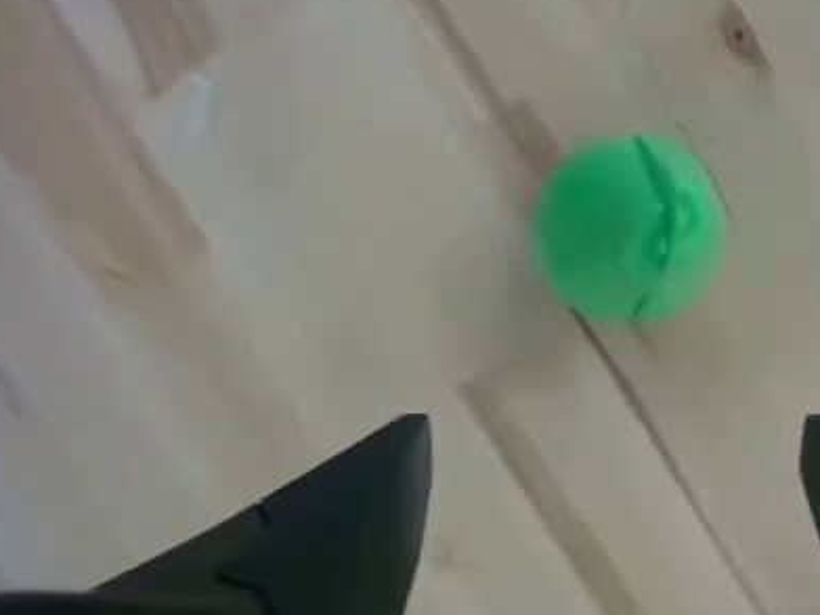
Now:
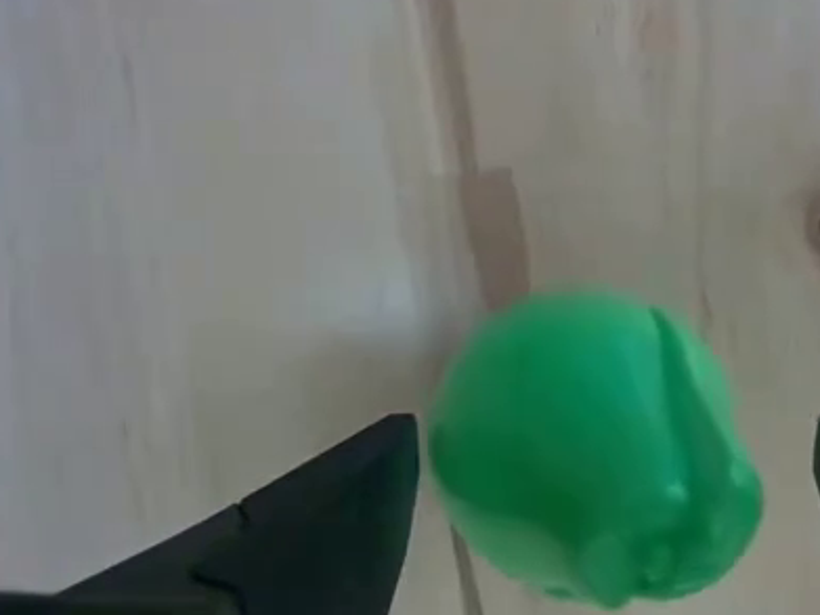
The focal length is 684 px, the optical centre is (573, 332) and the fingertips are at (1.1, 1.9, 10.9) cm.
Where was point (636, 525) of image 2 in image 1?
[643, 235]
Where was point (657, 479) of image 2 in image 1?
[650, 207]
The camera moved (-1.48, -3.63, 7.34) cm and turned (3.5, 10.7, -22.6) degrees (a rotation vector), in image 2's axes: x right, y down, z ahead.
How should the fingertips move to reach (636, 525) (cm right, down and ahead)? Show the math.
Same point in image 1: (643, 235)
Lens distortion: small
Without the rotation = (643, 235) rotated by (-3.5, -10.7, 22.6) degrees = (542, 286)
Shift in y = 286 - 525 = -239 px
Pixels from centre = 286 - 332 = -46 px
Depth = (focal length * move down - pixels from centre * move ahead) / shift = (684 * (-3.63) - (-46) * 7.34) / (-239) = (-2482.92 - (-337.64)) / (-239) = -2145.28 / (-239) = 9.0 cm
Right of the camera = (x - centre x) * depth / focal length = (636 - 573) * 9.0 / 684 = 0.8 cm
Down from the camera = (y - centre y) * depth / focal length = (525 - 332) * 9.0 / 684 = 2.5 cm
Offset = (right, down, depth) - fingertips = (0.8, 2.5, 9.0) - (1.1, 1.9, 10.9) = (-0.3, 0.6, -1.9) cm
If I closed now, would that point be between the fingertips? yes
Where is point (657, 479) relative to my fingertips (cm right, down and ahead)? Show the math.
Same point in image 1: (650, 207)
Lens distortion: small
Without the rotation = (650, 207) rotated by (-3.5, -10.7, 22.6) degrees = (558, 263)
Shift in y = 263 - 479 = -216 px
Pixels from centre = 263 - 332 = -69 px
Depth = (focal length * move down - pixels from centre * move ahead) / shift = (684 * (-3.63) - (-69) * 7.34) / (-216) = (-2482.92 - (-506.46)) / (-216) = -1976.46 / (-216) = 9.2 cm
Right of the camera = (x - centre x) * depth / focal length = (657 - 573) * 9.2 / 684 = 1.1 cm
Down from the camera = (y - centre y) * depth / focal length = (479 - 332) * 9.2 / 684 = 2.0 cm
Offset = (right, down, depth) - fingertips = (1.1, 2.0, 9.2) - (1.1, 1.9, 10.9) = (0.0, 0.1, -1.7) cm
If I closed now, would that point be between the fingertips? yes
